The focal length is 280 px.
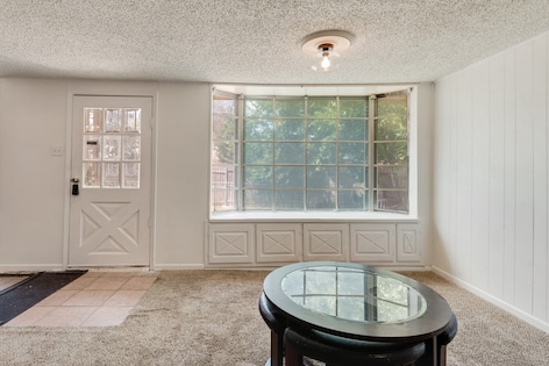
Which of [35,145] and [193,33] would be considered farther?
[35,145]

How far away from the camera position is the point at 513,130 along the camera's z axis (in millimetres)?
2473

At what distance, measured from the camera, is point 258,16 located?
1.76m

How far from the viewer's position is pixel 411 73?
3.04 metres

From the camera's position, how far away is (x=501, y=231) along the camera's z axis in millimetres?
2632

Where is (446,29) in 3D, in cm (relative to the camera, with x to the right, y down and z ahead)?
(123, -113, 207)

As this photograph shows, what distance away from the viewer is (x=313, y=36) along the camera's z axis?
2.01 m

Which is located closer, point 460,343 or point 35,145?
point 460,343

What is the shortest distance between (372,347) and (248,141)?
2.86m

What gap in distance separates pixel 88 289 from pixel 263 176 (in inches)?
90.5

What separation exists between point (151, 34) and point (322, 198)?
2762 mm

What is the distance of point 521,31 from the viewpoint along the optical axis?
2156 millimetres

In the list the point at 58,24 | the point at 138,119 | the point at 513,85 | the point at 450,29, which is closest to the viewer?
the point at 58,24

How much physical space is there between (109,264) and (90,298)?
0.70 metres

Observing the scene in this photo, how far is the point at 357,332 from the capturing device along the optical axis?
3.98 feet

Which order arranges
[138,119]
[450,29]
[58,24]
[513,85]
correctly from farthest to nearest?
1. [138,119]
2. [513,85]
3. [450,29]
4. [58,24]

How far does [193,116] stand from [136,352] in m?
2.33

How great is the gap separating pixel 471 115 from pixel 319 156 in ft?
5.36

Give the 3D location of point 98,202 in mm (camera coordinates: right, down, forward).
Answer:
(-2073, 221, 3038)

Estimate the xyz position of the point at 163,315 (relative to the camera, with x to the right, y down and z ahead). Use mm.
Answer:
(-905, 1049, 2200)

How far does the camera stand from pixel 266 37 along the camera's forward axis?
6.77ft

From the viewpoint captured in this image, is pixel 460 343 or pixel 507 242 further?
pixel 507 242

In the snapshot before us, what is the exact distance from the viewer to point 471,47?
7.87 feet
